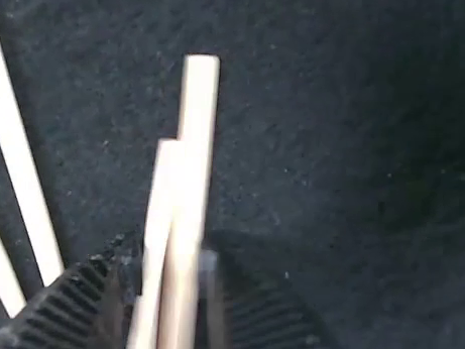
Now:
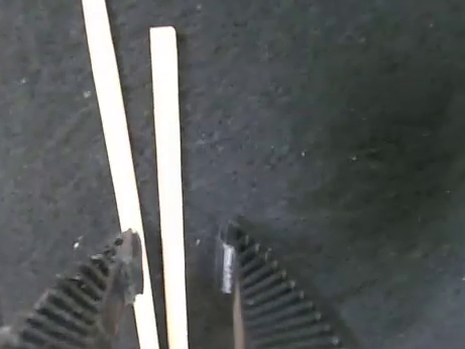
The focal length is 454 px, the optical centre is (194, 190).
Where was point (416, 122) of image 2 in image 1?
out of view
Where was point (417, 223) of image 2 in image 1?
out of view
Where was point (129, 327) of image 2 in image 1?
out of view
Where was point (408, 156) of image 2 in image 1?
out of view
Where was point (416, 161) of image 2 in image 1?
out of view
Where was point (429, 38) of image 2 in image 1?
out of view
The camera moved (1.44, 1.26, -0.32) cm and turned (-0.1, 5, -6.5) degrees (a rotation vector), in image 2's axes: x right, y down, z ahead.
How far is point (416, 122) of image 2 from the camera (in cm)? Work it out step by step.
In image 1: out of view, so can't triangulate
Estimated depth ~ 12.3 cm
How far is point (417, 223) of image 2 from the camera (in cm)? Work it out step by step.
In image 1: out of view, so can't triangulate
Estimated depth ~ 13.5 cm
